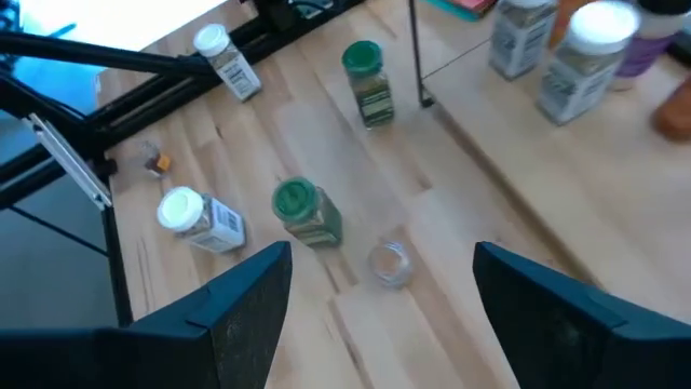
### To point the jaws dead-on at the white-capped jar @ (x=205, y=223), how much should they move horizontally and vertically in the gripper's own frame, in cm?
left 16.5 cm and down 10.0 cm

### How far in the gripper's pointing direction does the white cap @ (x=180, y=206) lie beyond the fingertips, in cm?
approximately 23.4 cm

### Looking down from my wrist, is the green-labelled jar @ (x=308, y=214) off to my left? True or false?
true

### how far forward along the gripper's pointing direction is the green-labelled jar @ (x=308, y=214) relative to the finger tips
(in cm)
approximately 19.8 cm

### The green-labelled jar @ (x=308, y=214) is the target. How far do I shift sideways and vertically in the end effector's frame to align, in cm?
left 5.0 cm and down 7.2 cm

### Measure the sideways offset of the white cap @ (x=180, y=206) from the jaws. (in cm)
left 18.5 cm

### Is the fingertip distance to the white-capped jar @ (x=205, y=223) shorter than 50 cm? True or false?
true

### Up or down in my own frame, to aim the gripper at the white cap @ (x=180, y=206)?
down

